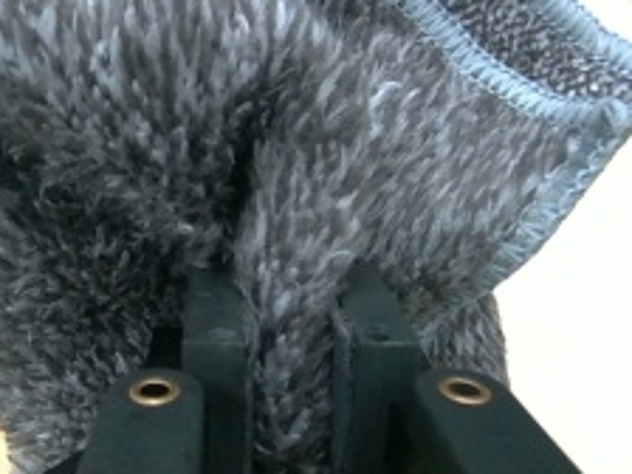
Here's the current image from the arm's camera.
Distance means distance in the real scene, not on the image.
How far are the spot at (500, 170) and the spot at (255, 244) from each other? That's roughly 4 centimeters.
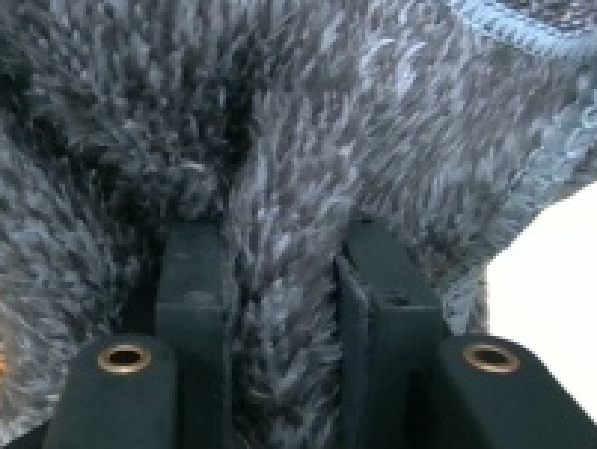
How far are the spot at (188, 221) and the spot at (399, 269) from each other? That's roughly 3 centimeters.
